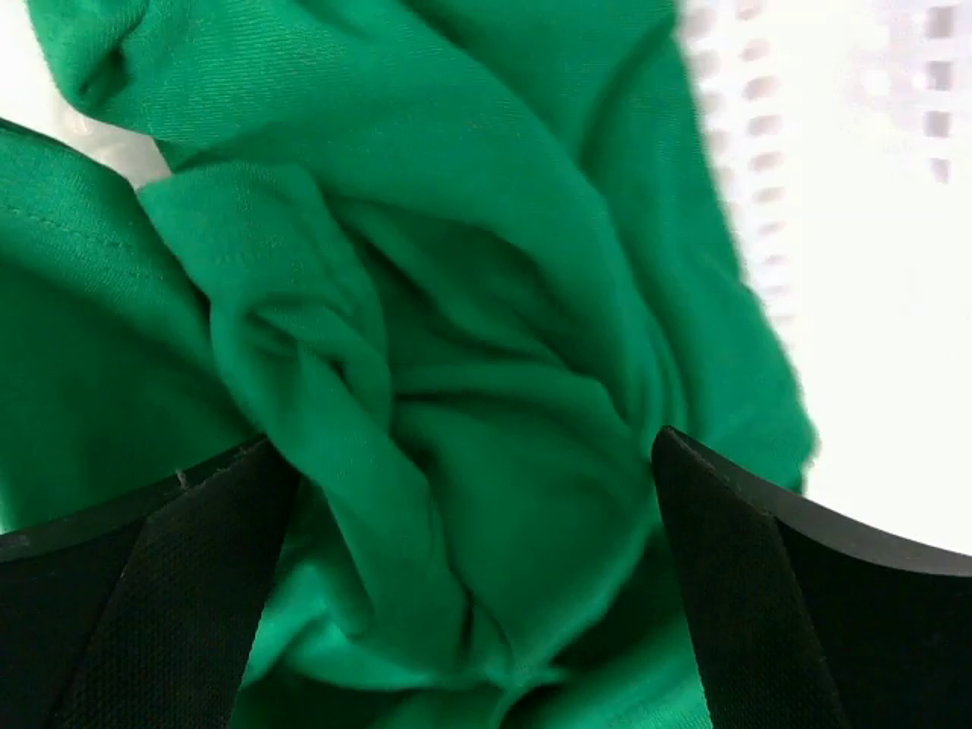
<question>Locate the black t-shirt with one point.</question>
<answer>not in the image</answer>
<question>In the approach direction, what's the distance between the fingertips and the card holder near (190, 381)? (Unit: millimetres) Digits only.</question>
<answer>not in frame</answer>
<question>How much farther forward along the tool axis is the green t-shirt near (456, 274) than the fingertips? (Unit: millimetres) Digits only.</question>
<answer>15</answer>
